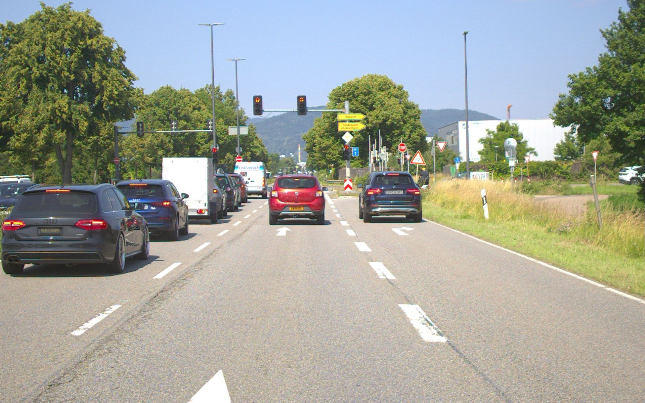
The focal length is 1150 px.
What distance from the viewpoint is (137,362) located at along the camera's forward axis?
31.3 ft

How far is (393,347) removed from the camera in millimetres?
10361

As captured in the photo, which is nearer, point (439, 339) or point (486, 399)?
point (486, 399)

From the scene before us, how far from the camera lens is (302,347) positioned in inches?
405

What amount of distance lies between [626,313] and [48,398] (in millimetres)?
7100

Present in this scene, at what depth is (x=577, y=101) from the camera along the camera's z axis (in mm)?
44856

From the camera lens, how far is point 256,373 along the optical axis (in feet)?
29.1

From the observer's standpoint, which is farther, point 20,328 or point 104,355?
point 20,328

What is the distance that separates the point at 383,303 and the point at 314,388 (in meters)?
5.44

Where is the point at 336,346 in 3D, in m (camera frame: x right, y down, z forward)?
(0.14, 1.33, 10.39)

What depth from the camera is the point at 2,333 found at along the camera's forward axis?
11.2 m

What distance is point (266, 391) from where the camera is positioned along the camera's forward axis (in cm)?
817

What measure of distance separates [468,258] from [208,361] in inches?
480

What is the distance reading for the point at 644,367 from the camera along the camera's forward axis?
9255 millimetres

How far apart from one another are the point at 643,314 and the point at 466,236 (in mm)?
15569

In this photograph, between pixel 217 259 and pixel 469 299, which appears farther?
pixel 217 259

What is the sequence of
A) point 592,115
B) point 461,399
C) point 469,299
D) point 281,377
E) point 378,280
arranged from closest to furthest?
point 461,399 < point 281,377 < point 469,299 < point 378,280 < point 592,115

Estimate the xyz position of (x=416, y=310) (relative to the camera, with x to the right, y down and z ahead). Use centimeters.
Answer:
(109, 127, 1300)

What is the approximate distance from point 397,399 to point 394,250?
15350mm

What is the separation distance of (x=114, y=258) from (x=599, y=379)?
32.9 feet

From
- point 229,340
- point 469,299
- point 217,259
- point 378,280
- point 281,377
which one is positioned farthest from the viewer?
point 217,259

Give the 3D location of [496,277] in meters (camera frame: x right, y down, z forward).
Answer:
(2.63, 1.19, 17.23)

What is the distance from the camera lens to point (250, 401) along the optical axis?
7839mm
